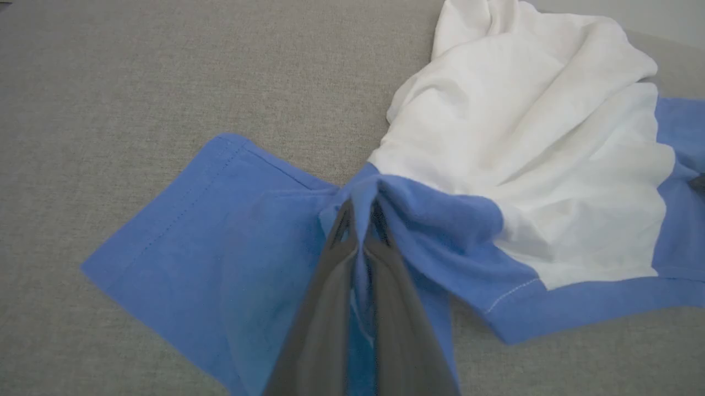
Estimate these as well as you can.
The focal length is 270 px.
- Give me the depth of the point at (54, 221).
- 14.1 centimeters.
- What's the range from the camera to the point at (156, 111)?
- 18.0 centimeters.
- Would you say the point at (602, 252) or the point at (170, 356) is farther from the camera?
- The point at (602, 252).
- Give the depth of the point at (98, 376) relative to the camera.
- 11.5 centimeters.
